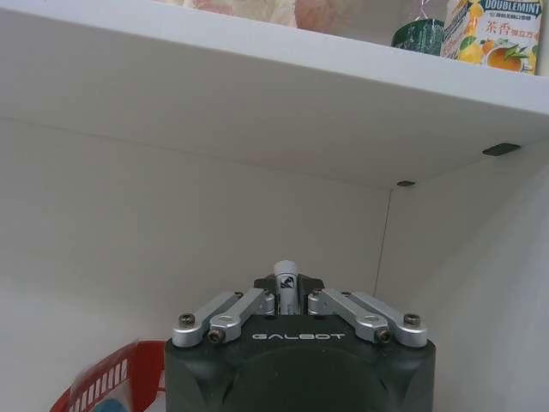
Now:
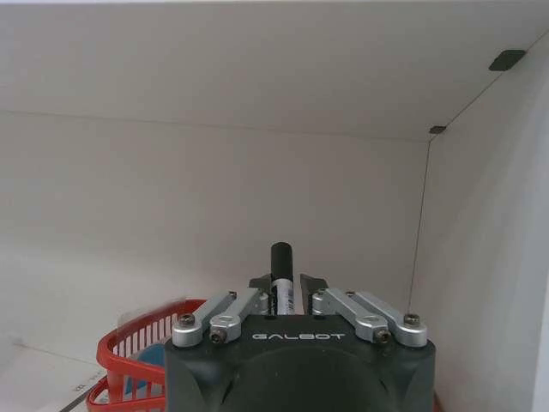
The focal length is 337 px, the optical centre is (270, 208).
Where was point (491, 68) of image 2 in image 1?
[484, 152]
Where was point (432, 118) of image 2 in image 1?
[407, 175]
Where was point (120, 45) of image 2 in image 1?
[117, 69]
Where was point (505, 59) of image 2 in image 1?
[500, 149]
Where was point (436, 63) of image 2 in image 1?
[440, 140]
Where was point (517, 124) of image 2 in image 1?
[511, 208]
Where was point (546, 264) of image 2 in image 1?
out of view
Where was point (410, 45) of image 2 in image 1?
[428, 125]
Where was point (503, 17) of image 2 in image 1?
[519, 122]
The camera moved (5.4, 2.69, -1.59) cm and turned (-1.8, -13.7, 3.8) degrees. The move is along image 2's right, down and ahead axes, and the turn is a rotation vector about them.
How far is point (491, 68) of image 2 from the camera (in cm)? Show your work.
In image 1: (484, 152)
Lens distortion: small
Corrected for the turn = (484, 152) rotated by (1.8, 13.7, -3.8) degrees = (617, 107)
Parallax in x = 617 - 491 = 126 px
Pixels from centre = 617 - 270 = 347 px
Depth = (focal length * move right - pixels from centre * move ahead) / parallax = (337 * 5.4 - 347 * (-1.59)) / 126 = (1819.8 - (-551.73)) / 126 = 2371.53 / 126 = 18.8 cm
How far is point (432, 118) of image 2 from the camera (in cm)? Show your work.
In image 1: (407, 175)
Lens distortion: small
Corrected for the turn = (407, 175) rotated by (1.8, 13.7, -3.8) degrees = (511, 145)
Parallax in x = 511 - 432 = 79 px
Pixels from centre = 511 - 270 = 241 px
Depth = (focal length * move right - pixels from centre * move ahead) / parallax = (337 * 5.4 - 241 * (-1.59)) / 79 = (1819.8 - (-383.19)) / 79 = 2202.99 / 79 = 27.9 cm
